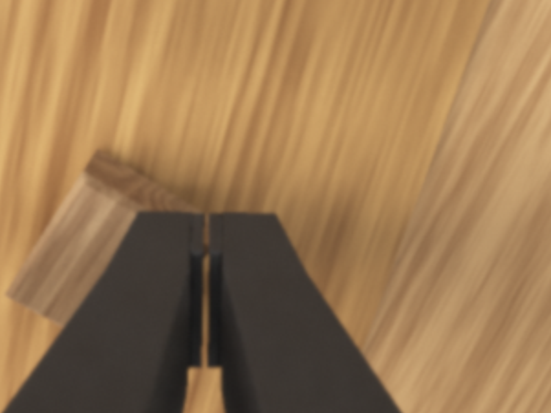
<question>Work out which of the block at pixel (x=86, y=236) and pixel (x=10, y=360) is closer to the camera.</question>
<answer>Looks like the block at pixel (x=86, y=236).</answer>
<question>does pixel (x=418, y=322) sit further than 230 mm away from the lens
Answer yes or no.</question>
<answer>no</answer>
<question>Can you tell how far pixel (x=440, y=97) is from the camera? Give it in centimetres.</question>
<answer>11.5 cm, roughly.</answer>
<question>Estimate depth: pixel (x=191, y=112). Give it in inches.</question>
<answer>I'd say 4.3 in.</answer>
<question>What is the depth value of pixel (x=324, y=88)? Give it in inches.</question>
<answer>Roughly 4.4 in from the viewpoint.</answer>
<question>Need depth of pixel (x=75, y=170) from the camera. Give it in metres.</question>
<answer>Depth: 0.112 m.</answer>
